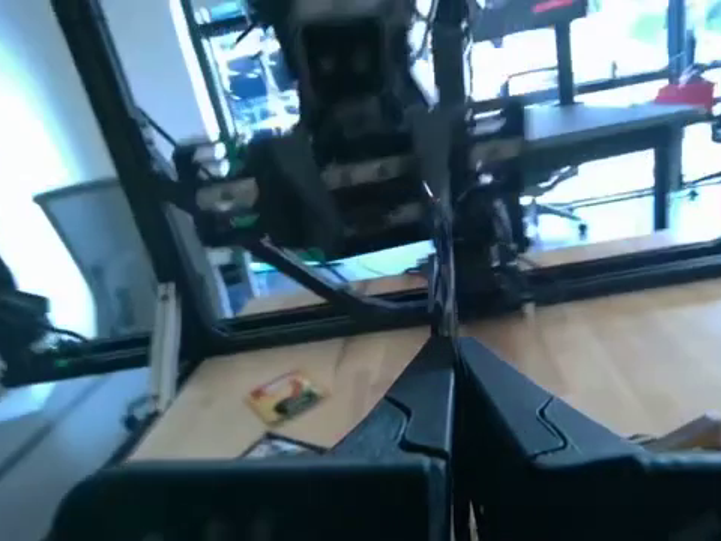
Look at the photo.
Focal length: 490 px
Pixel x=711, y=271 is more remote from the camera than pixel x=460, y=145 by 10.1 inches.
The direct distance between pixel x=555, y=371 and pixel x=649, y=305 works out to 6.4 inches.
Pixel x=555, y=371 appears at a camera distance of 17.6 inches.
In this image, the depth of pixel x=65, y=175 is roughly 113.0 inches.
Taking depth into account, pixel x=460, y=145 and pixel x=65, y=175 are 122.9 inches apart.
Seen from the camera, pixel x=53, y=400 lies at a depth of 100.7 inches.
